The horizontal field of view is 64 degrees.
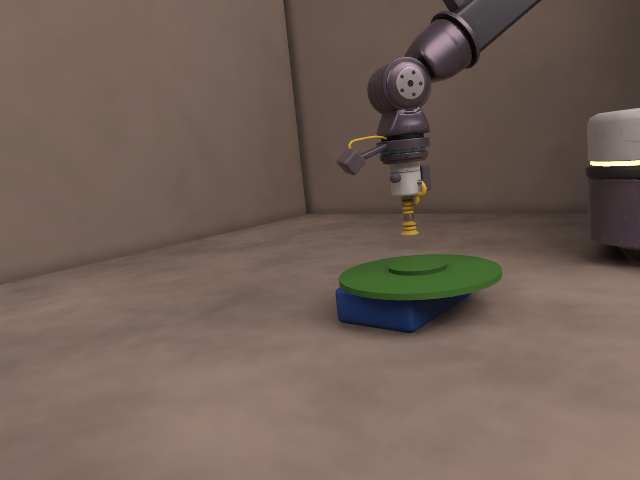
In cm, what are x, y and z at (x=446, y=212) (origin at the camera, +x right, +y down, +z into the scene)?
(41.3, -9.0, 167.7)

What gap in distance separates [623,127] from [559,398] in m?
0.532

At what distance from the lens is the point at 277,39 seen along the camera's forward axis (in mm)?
1918

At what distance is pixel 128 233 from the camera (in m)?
1.499

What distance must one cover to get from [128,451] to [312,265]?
691 mm

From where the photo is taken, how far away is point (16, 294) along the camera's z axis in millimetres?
1120

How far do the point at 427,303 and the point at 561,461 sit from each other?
1.002ft

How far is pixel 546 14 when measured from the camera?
4.502ft

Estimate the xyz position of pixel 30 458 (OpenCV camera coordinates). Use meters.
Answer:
(-0.248, 0.187, 0.440)

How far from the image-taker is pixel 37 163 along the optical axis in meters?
1.309

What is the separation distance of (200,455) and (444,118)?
1413 millimetres

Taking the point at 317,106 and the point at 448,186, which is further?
the point at 317,106

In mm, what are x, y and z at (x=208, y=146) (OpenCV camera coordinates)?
(-369, -309, 1701)

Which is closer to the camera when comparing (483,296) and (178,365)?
(178,365)

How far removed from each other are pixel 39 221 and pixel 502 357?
3.966 ft

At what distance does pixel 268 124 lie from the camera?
6.224ft

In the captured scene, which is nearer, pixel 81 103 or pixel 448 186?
pixel 81 103

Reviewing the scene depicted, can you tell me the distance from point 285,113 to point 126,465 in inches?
66.28

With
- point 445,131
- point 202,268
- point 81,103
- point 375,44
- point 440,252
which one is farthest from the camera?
point 375,44

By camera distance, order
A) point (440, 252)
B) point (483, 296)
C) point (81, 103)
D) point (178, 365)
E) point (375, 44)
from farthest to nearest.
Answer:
point (375, 44), point (81, 103), point (440, 252), point (483, 296), point (178, 365)

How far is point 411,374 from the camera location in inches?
20.65

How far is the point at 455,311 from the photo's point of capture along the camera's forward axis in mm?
705

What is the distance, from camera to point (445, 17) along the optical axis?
0.659 m
